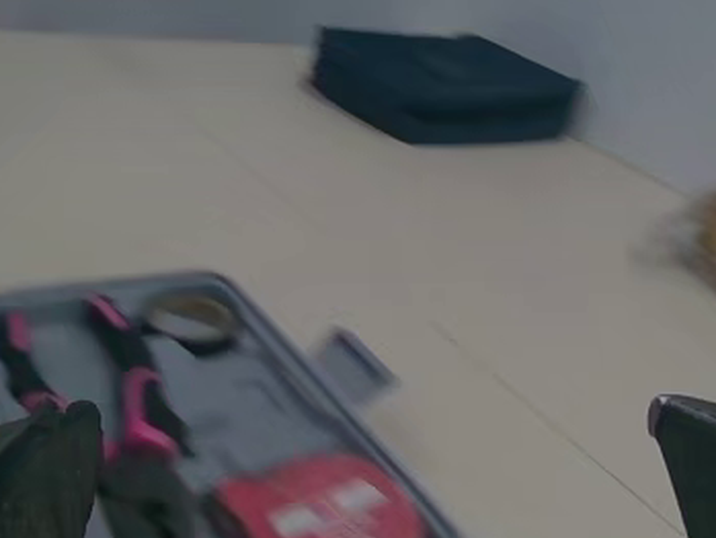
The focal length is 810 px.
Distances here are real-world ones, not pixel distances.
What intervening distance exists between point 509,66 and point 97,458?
76.9 cm

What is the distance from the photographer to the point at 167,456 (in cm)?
26.5

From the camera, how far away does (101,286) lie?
0.350m

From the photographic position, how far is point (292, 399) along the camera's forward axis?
1.038ft

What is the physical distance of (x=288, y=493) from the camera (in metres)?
0.257

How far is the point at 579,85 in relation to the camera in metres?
0.833

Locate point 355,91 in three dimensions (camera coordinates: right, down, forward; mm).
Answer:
(-3, -160, 754)

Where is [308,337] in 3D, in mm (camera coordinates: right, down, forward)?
(-23, 32, 378)

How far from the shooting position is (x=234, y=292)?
375 millimetres

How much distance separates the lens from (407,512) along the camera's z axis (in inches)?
10.20

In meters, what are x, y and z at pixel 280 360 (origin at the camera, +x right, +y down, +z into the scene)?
(-0.032, 0.038, 0.335)

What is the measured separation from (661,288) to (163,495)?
379mm

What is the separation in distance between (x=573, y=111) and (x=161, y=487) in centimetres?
69.0

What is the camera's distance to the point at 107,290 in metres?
0.350

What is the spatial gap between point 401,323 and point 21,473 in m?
0.344

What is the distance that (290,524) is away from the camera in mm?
247
